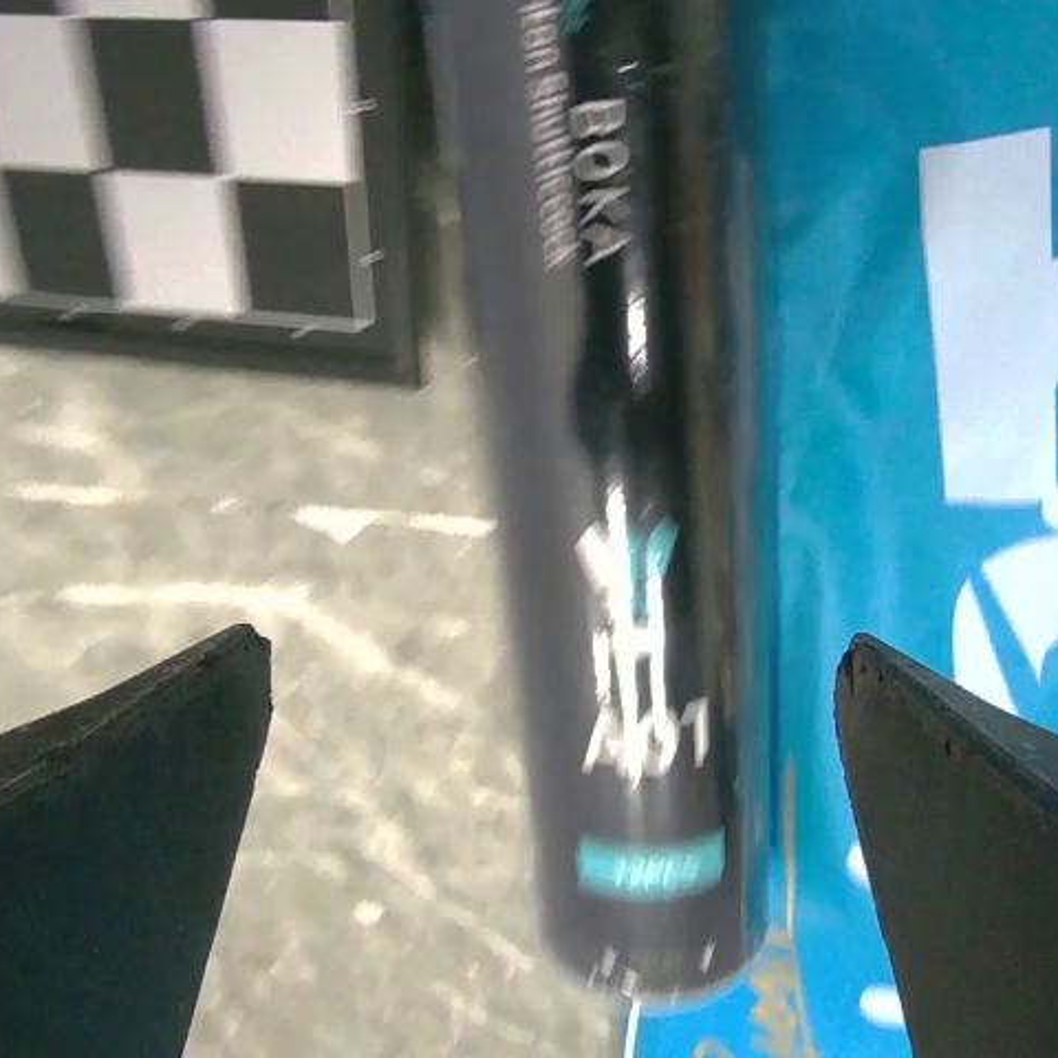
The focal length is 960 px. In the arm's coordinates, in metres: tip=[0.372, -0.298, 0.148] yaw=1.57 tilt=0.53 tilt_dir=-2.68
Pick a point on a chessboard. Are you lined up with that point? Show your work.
Chessboard: at (84, 166)
Where the gripper would land: (627, 523)
Gap right in the image: about -0.158 m
Gap up in the image: about 0.065 m
Image right, in the arm's axes = (cos(yaw), sin(yaw)) = (cos(1.57), sin(1.57)) = (0.001, 1.000)
Image up, in the arm's axes = (-sin(yaw), cos(yaw)) = (-1.000, 0.001)
Move = gap right * image right + gap up * image up = -0.158 * (0.001, 1.000) + 0.065 * (-1.000, 0.001) = (-0.065, -0.158) m
Goal = tip + move = (0.372, -0.298) + (-0.065, -0.158) = (0.307, -0.456) m
Length of the move = sqrt((-0.065)^2 + (-0.158)^2) = 0.171 m
Lined up (within 0.02 m)? 0.171 >= 0.02, so no
